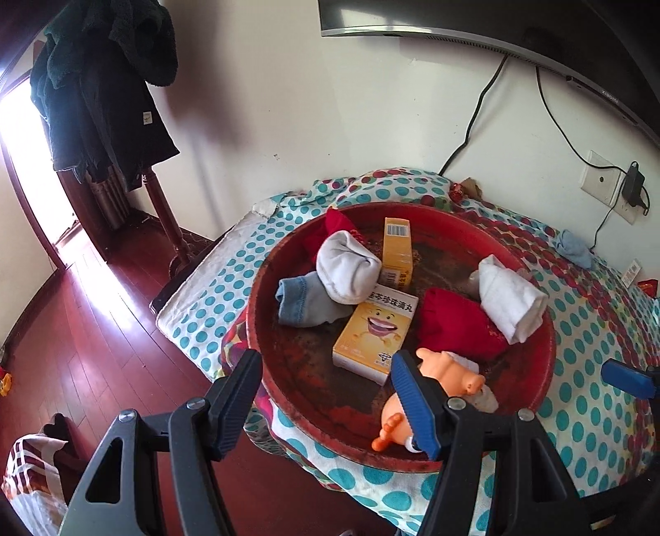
Q1. Give the pixel coordinates of an orange toy.
A1. [450, 367]

